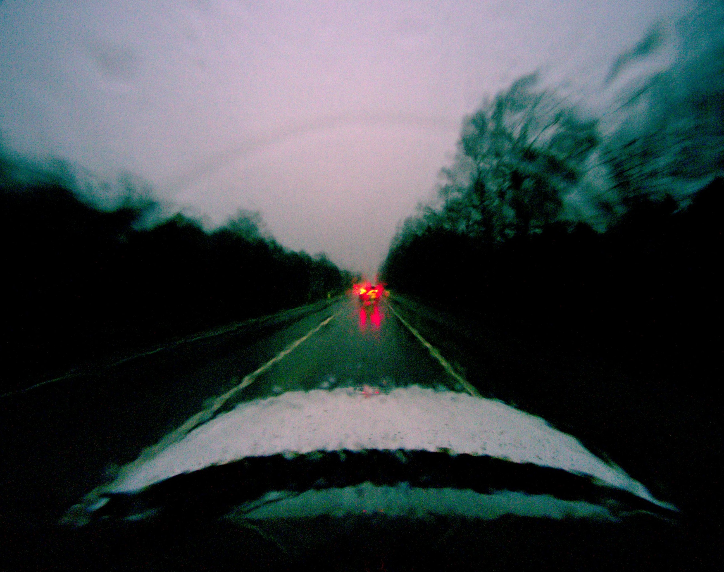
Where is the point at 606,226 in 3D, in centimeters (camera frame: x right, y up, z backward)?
(937, 225, -1059)

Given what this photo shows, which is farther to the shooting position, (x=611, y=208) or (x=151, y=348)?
(x=611, y=208)

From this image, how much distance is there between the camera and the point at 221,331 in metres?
9.81

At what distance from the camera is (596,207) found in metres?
10.8

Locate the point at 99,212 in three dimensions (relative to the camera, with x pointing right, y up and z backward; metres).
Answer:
(-14.01, 3.70, -14.20)

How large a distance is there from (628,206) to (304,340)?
1206cm

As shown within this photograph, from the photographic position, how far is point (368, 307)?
22.9 metres

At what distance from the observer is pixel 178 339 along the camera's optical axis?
28.1ft

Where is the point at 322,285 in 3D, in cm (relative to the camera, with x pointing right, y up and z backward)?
(-681, -16, -4117)

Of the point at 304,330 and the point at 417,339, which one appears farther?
the point at 304,330

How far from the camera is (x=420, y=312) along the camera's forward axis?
14.3 meters

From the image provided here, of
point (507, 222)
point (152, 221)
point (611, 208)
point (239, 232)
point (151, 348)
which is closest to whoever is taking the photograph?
point (151, 348)

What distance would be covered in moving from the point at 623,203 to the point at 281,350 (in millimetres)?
12910

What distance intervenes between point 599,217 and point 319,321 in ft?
39.5

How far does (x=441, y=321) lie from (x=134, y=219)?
1798cm

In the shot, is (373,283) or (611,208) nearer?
(611,208)

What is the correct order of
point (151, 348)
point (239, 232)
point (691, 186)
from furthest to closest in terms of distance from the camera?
point (239, 232) > point (691, 186) > point (151, 348)

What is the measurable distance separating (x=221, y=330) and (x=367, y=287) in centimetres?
1435

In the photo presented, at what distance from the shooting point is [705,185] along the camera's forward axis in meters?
8.58

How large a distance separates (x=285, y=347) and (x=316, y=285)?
1384 inches

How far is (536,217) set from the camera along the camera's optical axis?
15.4 meters

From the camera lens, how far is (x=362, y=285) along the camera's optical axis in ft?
75.3

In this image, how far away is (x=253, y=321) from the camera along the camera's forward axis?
40.2 ft
